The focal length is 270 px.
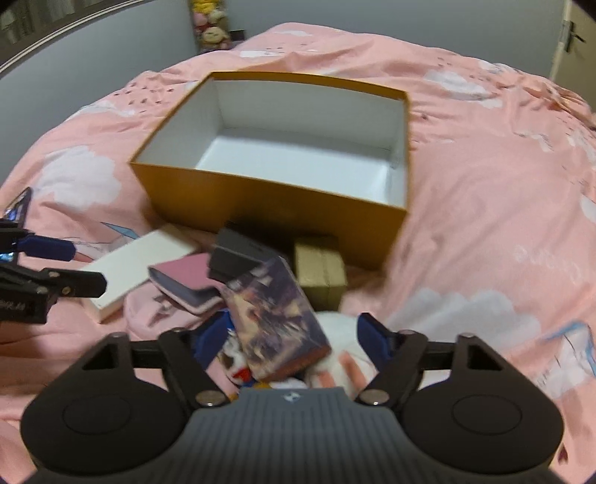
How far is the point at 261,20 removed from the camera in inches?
60.32

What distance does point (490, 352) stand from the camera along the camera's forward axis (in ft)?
0.219

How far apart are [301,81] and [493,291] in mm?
351

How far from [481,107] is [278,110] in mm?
515

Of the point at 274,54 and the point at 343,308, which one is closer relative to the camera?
the point at 343,308

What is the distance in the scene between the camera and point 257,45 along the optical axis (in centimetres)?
76.0

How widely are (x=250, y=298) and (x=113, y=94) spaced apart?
66.5 centimetres

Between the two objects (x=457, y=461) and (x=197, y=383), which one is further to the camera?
(x=197, y=383)

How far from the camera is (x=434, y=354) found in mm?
76

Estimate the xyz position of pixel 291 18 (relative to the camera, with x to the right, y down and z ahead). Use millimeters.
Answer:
(-11, -1656, 1478)

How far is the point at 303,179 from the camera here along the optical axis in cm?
39.5

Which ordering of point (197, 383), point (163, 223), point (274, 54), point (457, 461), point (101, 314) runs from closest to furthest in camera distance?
point (457, 461) → point (197, 383) → point (101, 314) → point (163, 223) → point (274, 54)

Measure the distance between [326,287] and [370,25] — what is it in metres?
1.982

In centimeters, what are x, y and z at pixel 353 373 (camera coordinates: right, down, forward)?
(4.6, 9.2, 19.1)

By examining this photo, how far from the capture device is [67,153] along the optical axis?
0.286 meters

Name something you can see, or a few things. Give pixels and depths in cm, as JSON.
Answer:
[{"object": "pink duvet", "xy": [484, 223], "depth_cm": 22.9}, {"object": "picture-printed box", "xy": [276, 317], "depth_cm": 21.1}, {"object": "white plush toy", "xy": [335, 357], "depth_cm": 20.1}, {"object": "pink wallet", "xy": [190, 287], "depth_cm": 24.3}, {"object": "dark grey box", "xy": [235, 257], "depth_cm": 25.5}, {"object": "long white box", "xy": [130, 270], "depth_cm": 27.0}]

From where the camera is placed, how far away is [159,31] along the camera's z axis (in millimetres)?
1208

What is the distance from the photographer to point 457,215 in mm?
255
